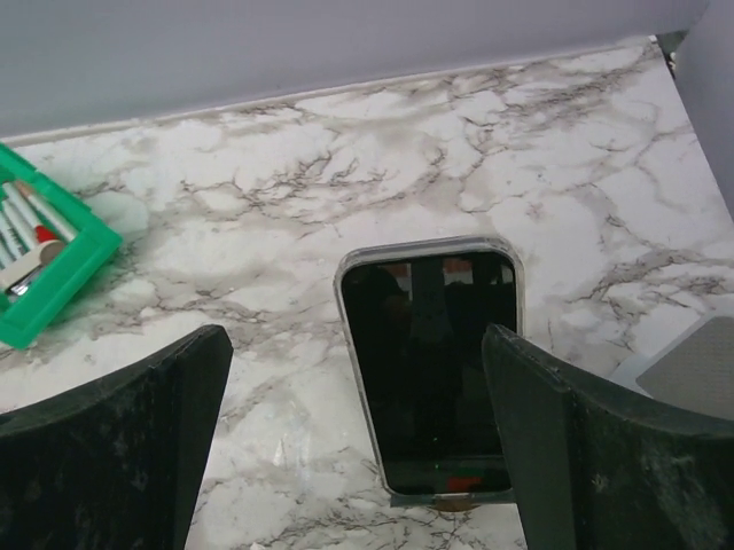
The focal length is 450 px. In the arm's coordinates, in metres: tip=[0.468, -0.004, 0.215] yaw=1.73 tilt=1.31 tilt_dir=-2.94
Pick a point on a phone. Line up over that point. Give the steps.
Phone: at (419, 303)
Going straight down, the gripper lands at: (377, 376)
Gap right in the image ≈ 0.022 m
Gap up in the image ≈ 0.023 m
Image right, in the arm's axes = (cos(yaw), sin(yaw)) = (cos(1.73), sin(1.73)) = (-0.159, 0.987)
Image up, in the arm's axes = (-sin(yaw), cos(yaw)) = (-0.987, -0.159)
Move = gap right × image right + gap up × image up = 0.022 × (-0.159, 0.987) + 0.023 × (-0.987, -0.159) = (-0.026, 0.018) m
New position = tip + move = (0.468, -0.004) + (-0.026, 0.018) = (0.442, 0.014) m
Distance to move = √((-0.026)² + 0.018²) = 0.032 m
Lined up before the move (within 0.02 m)? 0.032 ≥ 0.02, so no
